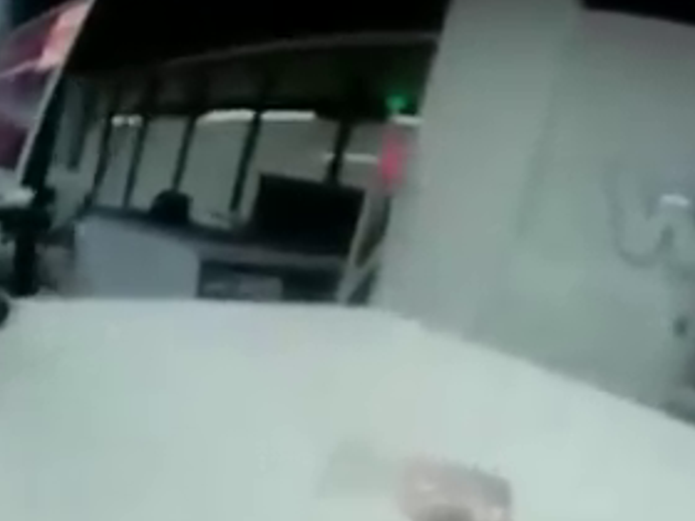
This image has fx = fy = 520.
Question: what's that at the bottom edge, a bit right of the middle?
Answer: it's a blurry, pale pinkish object that's too unclear to name.

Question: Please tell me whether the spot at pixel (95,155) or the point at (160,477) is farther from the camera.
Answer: the spot at pixel (95,155)

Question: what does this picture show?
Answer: it's a blurry, tilted view across a white surface toward an office-like room with a dark screen and a row of windows or glass panels.

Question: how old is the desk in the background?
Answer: can't tell from a photo

